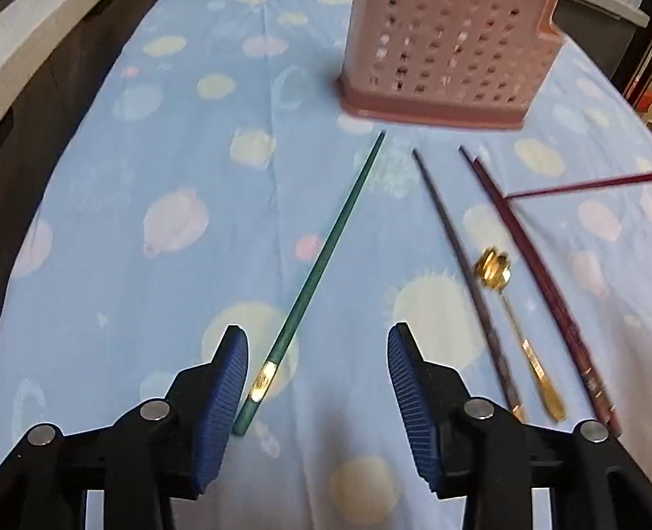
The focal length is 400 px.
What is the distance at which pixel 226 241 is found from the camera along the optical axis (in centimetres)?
23.4

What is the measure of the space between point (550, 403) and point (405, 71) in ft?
0.84

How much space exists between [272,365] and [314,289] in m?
0.05

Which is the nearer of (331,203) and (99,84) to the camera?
(331,203)

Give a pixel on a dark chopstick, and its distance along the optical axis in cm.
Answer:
(470, 277), 24.1 cm

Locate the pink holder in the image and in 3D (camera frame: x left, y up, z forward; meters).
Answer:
(451, 38), at (-0.095, 0.164, 0.250)

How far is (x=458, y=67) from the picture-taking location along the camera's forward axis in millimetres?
273

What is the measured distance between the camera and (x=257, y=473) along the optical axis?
0.557ft

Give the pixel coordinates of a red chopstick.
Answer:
(633, 181)

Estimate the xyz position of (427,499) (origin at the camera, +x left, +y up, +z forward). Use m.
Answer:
(-0.051, -0.118, 0.171)

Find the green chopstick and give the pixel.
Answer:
(320,264)

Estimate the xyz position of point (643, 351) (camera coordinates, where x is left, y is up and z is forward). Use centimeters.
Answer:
(-23.9, -7.1, 22.7)

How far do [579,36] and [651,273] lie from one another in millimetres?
951

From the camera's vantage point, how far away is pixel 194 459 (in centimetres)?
6.8

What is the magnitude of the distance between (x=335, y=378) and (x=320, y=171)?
0.14 meters

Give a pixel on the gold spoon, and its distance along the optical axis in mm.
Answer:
(516, 321), 231 mm

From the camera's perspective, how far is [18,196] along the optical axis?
30.0cm

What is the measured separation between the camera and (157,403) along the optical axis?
0.08 meters

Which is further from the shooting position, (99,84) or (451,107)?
(99,84)

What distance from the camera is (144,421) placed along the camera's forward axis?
72mm

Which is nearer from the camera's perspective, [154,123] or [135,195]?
[135,195]

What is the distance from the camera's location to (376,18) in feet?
0.79
